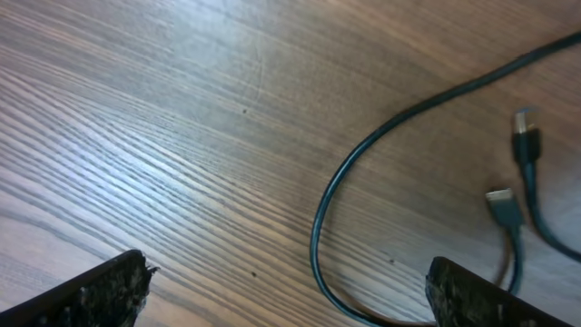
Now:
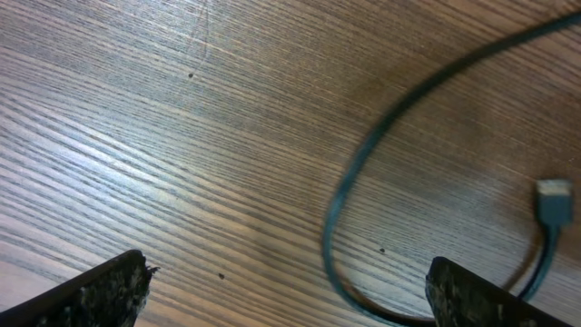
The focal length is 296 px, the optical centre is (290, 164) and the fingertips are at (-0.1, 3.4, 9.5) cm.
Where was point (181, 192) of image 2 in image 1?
[228, 201]
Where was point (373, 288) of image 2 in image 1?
[383, 294]
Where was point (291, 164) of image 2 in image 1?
[318, 184]
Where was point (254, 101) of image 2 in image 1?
[292, 133]
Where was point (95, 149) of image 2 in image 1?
[165, 164]
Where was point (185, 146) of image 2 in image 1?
[235, 165]
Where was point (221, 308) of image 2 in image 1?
[251, 303]
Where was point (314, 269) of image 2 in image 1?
[333, 273]
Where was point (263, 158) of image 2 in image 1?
[296, 178]
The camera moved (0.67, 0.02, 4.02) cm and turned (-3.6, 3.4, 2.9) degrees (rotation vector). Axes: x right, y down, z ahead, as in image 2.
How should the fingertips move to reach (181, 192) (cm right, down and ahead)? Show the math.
Match in image 1: (228, 201)
Lens distortion: small
Corrected for the turn = (228, 201) rotated by (3.6, -3.4, -2.9) degrees = (211, 186)
Disparity in x = 211 - 181 = 30 px
Pixels from centre = 211 - 290 = -79 px
Depth = (focal length * move right - pixels from centre * move ahead) / disparity = (296 * 0.67 - (-79) * 4.02) / 30 = (198.32 - (-317.58)) / 30 = 515.9 / 30 = 17.2 cm
Right of the camera = (x - centre x) * depth / focal length = (181 - 290) * 17.2 / 296 = -6.3 cm
Down from the camera = (y - centre y) * depth / focal length = (192 - 164) * 17.2 / 296 = 1.6 cm
Offset = (right, down, depth) - fingertips = (-6.3, 1.6, 17.2) - (-0.1, 3.4, 9.5) = (-6.2, -1.8, 7.7) cm
Between the fingers? no
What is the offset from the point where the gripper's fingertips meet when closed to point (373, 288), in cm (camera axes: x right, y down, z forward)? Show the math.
Match in image 1: (383, 294)
Lens distortion: small
Corrected for the turn = (383, 294) rotated by (3.6, -3.4, -2.9) degrees = (368, 266)
Disparity in y = 266 - 288 = -22 px
Pixels from centre = 266 - 164 = 102 px
Depth = (focal length * move down - pixels from centre * move ahead) / disparity = (296 * 0.02 - 102 * 4.02) / (-22) = (5.92 - 410.04) / (-22) = -404.12 / (-22) = 18.4 cm
Right of the camera = (x - centre x) * depth / focal length = (373 - 290) * 18.4 / 296 = 5.2 cm
Down from the camera = (y - centre y) * depth / focal length = (288 - 164) * 18.4 / 296 = 7.7 cm
Offset = (right, down, depth) - fingertips = (5.2, 7.7, 18.4) - (-0.1, 3.4, 9.5) = (5.3, 4.3, 8.9) cm
Between the fingers? no
